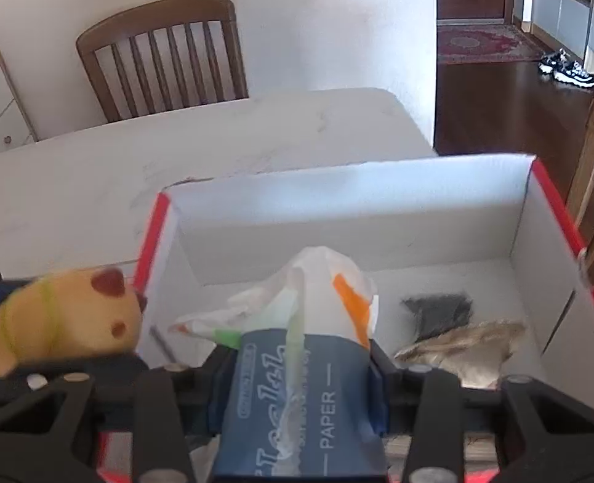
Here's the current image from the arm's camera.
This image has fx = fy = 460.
Q1. How far back from the lens is point (5,286)?
A1. 163 mm

Q2. How far back from the lens is point (220,156)?
A2. 530 mm

Q3. How far back from the lens is point (421,58)?
A3. 1239 mm

Q4. How far back from the lens is point (452,99)?
A4. 1980 mm

Q5. How far back from the lens is point (219,69)?
A5. 1176 mm

Q6. How far back from the lens is point (13,103)?
A6. 1153 mm

